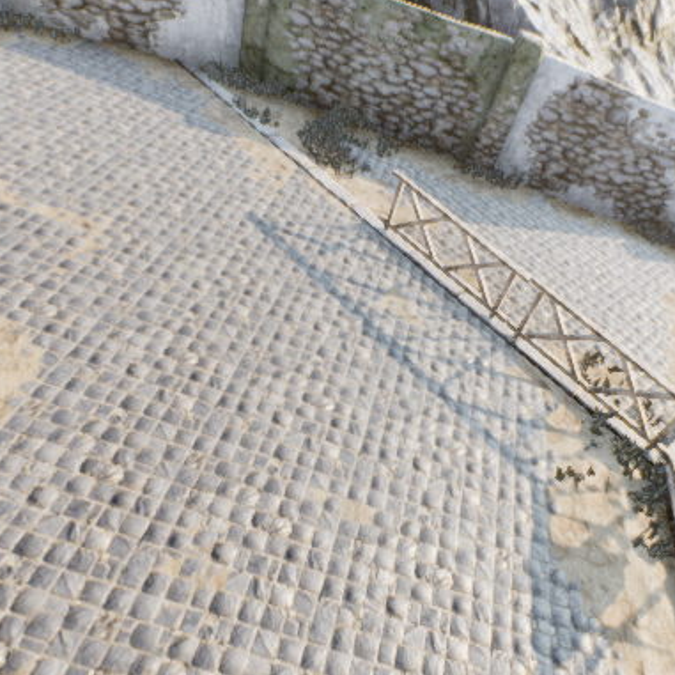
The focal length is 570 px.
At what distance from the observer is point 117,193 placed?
10557 millimetres

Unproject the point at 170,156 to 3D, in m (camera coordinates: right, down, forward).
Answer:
(-3.22, -3.54, 11.85)

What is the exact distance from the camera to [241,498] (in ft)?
22.2

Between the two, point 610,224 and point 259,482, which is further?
point 610,224

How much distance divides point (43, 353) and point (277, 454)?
3.27 m

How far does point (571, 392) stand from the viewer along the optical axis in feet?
30.5

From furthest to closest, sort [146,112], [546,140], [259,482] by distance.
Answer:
[546,140] → [146,112] → [259,482]

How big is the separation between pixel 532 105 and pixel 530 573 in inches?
445

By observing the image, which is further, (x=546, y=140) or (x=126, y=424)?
(x=546, y=140)

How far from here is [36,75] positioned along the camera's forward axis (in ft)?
42.4

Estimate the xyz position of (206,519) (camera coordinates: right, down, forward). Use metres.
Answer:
(-1.44, 2.08, 6.50)

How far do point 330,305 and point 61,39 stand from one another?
33.3 feet

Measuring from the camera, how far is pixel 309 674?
553 centimetres

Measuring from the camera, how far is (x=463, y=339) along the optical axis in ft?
32.1

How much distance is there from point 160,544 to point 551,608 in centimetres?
460

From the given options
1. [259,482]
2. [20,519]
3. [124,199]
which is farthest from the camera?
[124,199]

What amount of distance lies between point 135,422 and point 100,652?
265cm

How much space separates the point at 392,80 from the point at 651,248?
7.89 m

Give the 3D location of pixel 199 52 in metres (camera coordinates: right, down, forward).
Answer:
(-3.36, -7.10, 15.04)

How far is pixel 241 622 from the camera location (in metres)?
5.77

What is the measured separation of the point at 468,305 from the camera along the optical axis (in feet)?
34.2

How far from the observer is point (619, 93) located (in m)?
13.0

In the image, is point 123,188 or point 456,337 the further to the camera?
point 123,188
